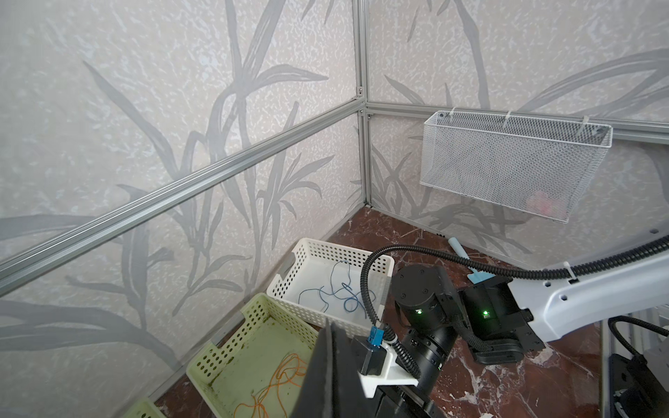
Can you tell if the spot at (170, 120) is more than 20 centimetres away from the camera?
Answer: Yes.
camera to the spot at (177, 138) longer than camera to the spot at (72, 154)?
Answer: Yes.
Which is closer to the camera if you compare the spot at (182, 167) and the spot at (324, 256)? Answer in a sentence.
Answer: The closer one is the spot at (182, 167).
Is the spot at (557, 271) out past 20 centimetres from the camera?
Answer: Yes.
